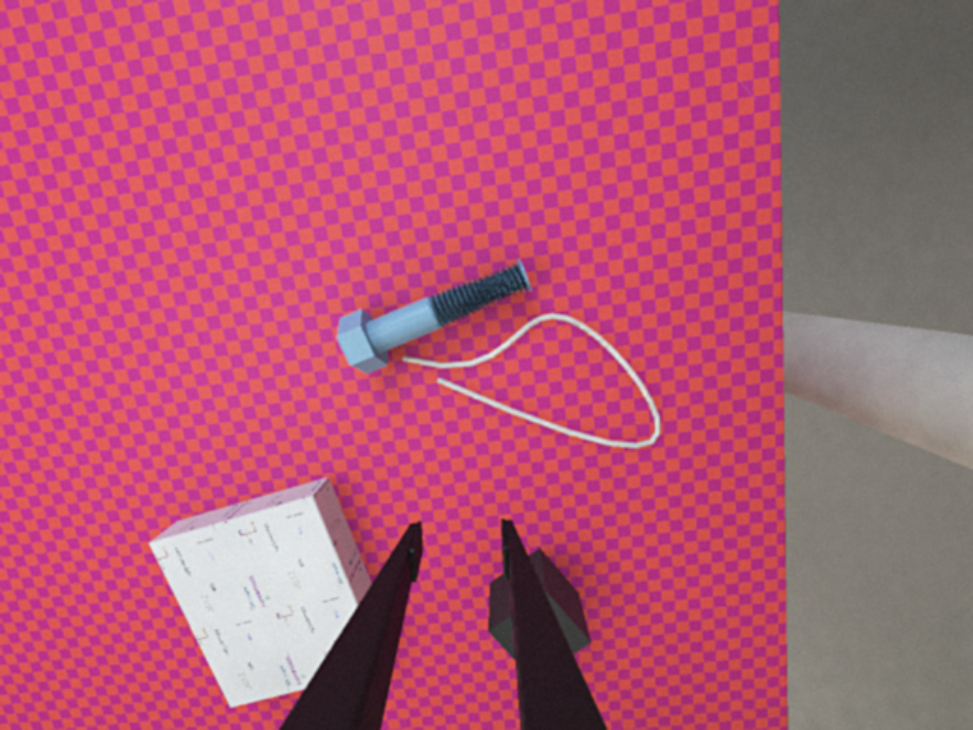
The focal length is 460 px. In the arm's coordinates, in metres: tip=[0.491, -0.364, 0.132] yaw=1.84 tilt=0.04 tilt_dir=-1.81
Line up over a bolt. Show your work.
Bolt: at (421, 317)
Spot straight below the gripper: (480, 408)
Error right in the image ≈ -0.030 m
Error up in the image ≈ 0.062 m
Image right, in the arm's axes = (cos(yaw), sin(yaw)) = (cos(1.84), sin(1.84)) = (-0.266, 0.964)
Image up, in the arm's axes = (-sin(yaw), cos(yaw)) = (-0.964, -0.266)
Move = error right × image right + error up × image up = -0.030 × (-0.266, 0.964) + 0.062 × (-0.964, -0.266) = (-0.052, -0.045) m
Goal = tip + move = (0.491, -0.364) + (-0.052, -0.045) = (0.439, -0.409) m
Length of the move = √((-0.052)² + (-0.045)²) = 0.069 m
Lined up before the move (within 0.02 m)? 0.069 ≥ 0.02, so no
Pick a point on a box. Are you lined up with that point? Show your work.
Box: at (265, 586)
Spot straight below the gripper: (480, 408)
Error right in the image ≈ -0.139 m
Error up in the image ≈ -0.105 m
Image right, in the arm's axes = (cos(yaw), sin(yaw)) = (cos(1.84), sin(1.84)) = (-0.266, 0.964)
Image up, in the arm's axes = (-sin(yaw), cos(yaw)) = (-0.964, -0.266)
Move = error right × image right + error up × image up = -0.139 × (-0.266, 0.964) + (-0.105) × (-0.964, -0.266) = (0.138, -0.106) m
Goal = tip + move = (0.491, -0.364) + (0.138, -0.106) = (0.629, -0.470) m
Length of the move = √(0.138² + (-0.106)²) = 0.174 m
Lined up (within 0.02 m)? 0.174 ≥ 0.02, so no
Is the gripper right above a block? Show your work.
Block: at (558, 596)
Spot straight below the gripper: (480, 408)
Error right in the image ≈ 0.045 m
Error up in the image ≈ -0.108 m
Image right, in the arm's axes = (cos(yaw), sin(yaw)) = (cos(1.84), sin(1.84)) = (-0.266, 0.964)
Image up, in the arm's axes = (-sin(yaw), cos(yaw)) = (-0.964, -0.266)
Move = error right × image right + error up × image up = 0.045 × (-0.266, 0.964) + (-0.108) × (-0.964, -0.266) = (0.092, 0.072) m
Goal = tip + move = (0.491, -0.364) + (0.092, 0.072) = (0.583, -0.292) m
Length of the move = √(0.092² + 0.072²) = 0.117 m
Lined up (within 0.02 m)? 0.117 ≥ 0.02, so no
